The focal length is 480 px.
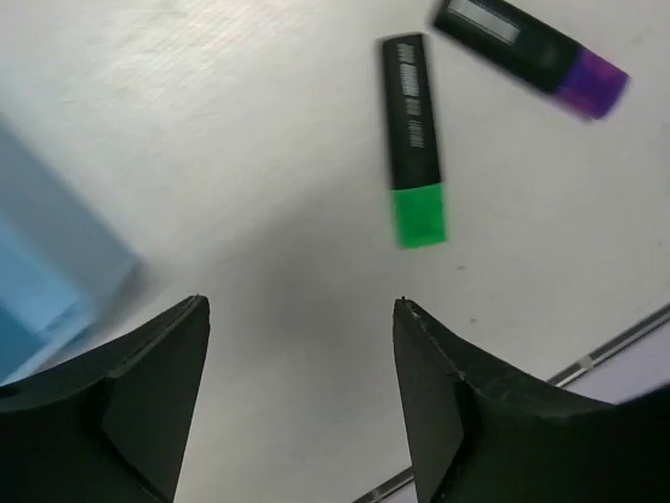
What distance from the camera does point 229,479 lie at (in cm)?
29.5

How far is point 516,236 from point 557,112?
7.1cm

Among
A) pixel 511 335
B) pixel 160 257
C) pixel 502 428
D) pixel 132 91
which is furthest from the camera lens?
pixel 511 335

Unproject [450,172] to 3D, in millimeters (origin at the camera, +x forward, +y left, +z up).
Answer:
(262, -63, 43)

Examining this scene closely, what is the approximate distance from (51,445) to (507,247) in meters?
0.259

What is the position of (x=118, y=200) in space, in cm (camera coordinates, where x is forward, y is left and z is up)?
(24.0, 11.2, 2.6)

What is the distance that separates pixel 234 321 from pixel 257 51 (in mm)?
144

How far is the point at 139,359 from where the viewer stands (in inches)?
3.64

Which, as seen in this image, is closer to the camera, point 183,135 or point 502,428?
point 502,428

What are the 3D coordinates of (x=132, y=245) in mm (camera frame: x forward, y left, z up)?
(247, 107, 3)

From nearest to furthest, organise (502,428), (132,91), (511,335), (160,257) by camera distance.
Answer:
1. (502,428)
2. (132,91)
3. (160,257)
4. (511,335)

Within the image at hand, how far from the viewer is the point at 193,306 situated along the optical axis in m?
0.133

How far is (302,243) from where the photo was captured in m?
0.261

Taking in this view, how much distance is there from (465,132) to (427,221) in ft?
0.173

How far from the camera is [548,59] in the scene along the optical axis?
0.782 feet

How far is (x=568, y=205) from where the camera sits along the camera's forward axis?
0.277 m

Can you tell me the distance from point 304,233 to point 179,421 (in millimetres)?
152

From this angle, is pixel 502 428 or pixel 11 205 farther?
pixel 11 205

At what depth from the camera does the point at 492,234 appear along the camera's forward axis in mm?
275

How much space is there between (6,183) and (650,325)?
380 mm

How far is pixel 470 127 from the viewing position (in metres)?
0.257

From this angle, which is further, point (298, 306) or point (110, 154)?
point (298, 306)

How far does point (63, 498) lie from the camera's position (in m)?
0.066
